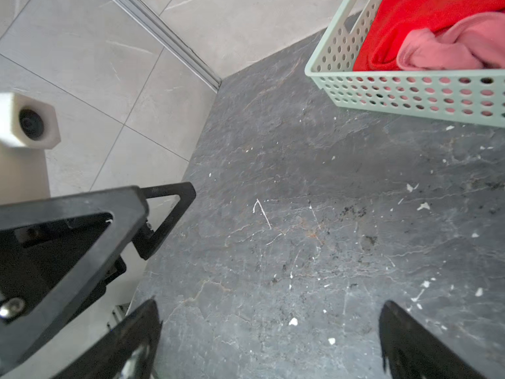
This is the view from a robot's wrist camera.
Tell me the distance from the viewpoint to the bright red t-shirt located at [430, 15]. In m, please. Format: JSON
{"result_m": 0.213}
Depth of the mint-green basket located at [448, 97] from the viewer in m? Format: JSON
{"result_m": 0.217}
